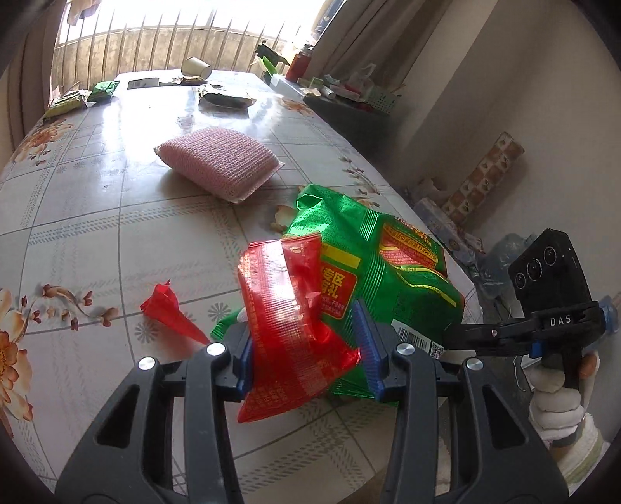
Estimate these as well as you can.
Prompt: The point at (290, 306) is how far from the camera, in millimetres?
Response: 104 millimetres

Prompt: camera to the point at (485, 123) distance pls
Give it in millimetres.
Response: 1174 millimetres

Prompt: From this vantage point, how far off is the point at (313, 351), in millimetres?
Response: 96 millimetres

